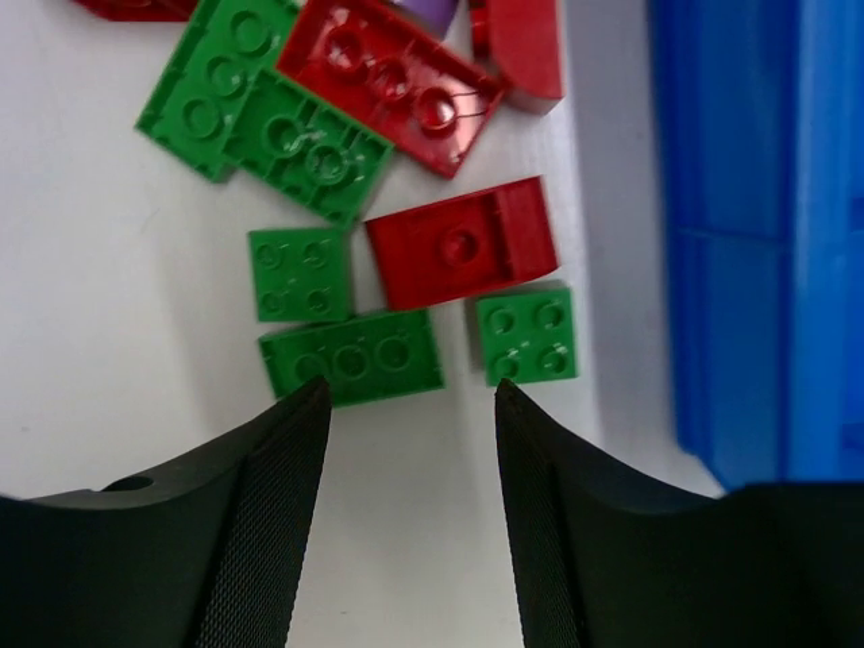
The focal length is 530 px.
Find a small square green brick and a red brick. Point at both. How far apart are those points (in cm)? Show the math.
Small square green brick: at (527, 334), depth ≈ 17.9 cm
Red brick: at (462, 250), depth ≈ 17.2 cm
Offset in the image plane ≈ 3.5 cm
Depth offset = 17.9 - 17.2 = 0.7 cm
Straight-line distance = √(offset in the image plane² + depth offset²) = √(3.5² + 0.7²) = 3.6 cm
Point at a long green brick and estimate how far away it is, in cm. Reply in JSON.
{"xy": [351, 358], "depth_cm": 19.4}
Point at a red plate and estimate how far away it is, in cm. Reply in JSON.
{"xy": [392, 81], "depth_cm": 16.0}
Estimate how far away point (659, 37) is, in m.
0.166
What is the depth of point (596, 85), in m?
0.175
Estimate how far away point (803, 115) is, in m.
0.100
